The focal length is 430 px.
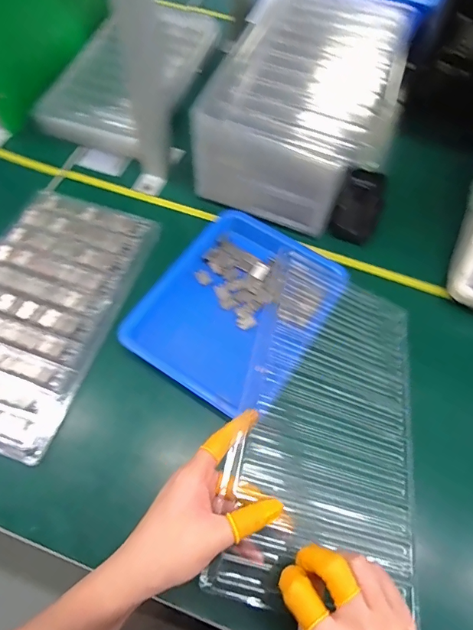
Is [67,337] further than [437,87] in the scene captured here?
No

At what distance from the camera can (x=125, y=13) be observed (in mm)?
399

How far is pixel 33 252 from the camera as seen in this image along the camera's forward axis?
49.1 cm

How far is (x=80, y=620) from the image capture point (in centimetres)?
28.4

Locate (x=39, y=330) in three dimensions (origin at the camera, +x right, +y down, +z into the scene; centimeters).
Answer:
(-20.8, 1.7, 45.1)

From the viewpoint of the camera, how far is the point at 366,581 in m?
0.28

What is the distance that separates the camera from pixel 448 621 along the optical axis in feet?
1.29

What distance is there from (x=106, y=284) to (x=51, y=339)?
0.08m

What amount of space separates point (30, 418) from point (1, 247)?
207 mm

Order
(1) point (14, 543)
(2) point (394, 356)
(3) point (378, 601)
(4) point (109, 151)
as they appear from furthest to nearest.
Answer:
(1) point (14, 543) → (4) point (109, 151) → (2) point (394, 356) → (3) point (378, 601)

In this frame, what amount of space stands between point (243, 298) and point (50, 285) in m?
0.21

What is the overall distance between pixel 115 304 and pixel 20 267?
116mm

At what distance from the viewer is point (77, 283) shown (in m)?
0.48

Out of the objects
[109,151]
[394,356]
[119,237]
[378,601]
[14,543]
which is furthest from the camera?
[14,543]

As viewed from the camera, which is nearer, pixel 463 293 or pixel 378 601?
pixel 378 601

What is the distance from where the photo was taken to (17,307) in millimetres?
461

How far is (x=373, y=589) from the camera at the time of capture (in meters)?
0.28

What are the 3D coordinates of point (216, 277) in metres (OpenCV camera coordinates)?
(-0.024, -0.044, 0.499)

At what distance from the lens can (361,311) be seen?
1.536 ft

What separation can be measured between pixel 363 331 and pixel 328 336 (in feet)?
0.12

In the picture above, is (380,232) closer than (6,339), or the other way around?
(6,339)

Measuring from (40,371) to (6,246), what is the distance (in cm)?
16.6

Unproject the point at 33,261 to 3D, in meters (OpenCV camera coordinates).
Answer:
(-0.231, -0.060, 0.487)
